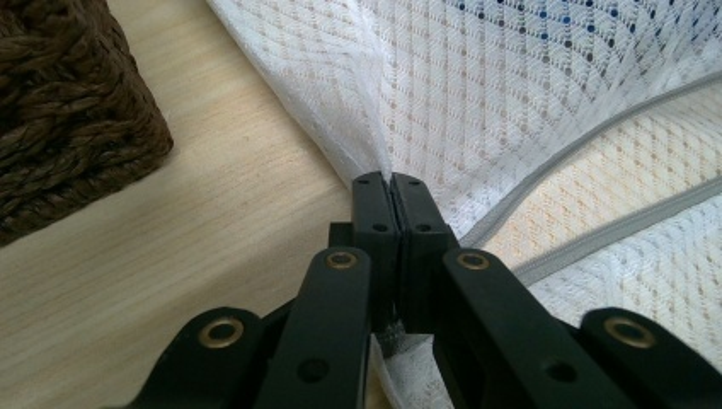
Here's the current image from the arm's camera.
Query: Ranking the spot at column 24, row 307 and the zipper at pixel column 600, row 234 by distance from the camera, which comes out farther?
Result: I'd go with the zipper at pixel column 600, row 234.
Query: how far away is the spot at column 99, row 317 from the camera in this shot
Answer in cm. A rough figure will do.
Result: The spot at column 99, row 317 sits about 10 centimeters away.
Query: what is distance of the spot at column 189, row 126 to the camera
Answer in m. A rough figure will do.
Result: I'd say 0.12 meters.
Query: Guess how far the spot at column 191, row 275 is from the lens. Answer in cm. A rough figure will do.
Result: I'd say 10 centimeters.
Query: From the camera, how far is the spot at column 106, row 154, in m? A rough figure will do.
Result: 0.09 meters.
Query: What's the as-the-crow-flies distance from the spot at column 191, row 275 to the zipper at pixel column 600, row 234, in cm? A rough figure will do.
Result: I get 13 centimeters.
